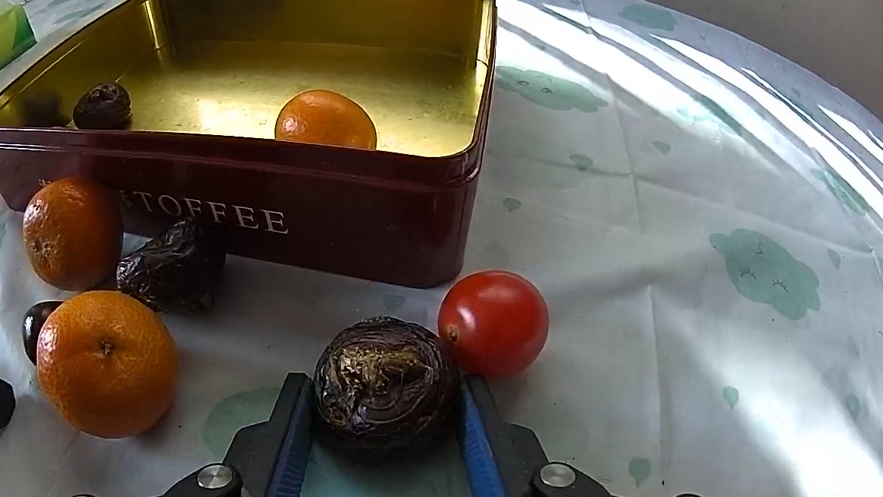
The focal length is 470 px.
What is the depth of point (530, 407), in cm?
12.5
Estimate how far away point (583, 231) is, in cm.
17.0
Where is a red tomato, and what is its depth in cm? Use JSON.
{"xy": [490, 317], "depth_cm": 11.7}
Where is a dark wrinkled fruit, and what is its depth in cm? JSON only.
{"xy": [385, 375], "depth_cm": 10.7}
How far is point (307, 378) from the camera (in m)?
0.12
